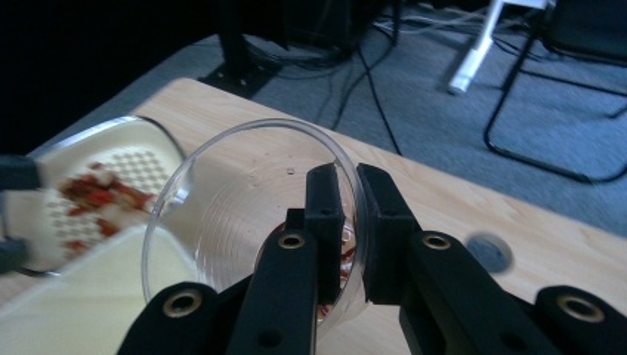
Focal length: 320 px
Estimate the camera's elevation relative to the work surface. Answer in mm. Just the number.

334

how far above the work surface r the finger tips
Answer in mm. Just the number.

241

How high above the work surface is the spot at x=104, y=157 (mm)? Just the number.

106

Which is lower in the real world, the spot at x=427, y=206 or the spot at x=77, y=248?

spot at x=427, y=206

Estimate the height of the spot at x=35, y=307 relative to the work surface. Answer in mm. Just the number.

133

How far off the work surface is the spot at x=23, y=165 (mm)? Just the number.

195

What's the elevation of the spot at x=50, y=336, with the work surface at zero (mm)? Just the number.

107

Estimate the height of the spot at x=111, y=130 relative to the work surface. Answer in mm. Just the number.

126

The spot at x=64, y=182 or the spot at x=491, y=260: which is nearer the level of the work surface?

spot at x=491, y=260

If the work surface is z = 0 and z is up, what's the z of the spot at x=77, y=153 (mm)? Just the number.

119

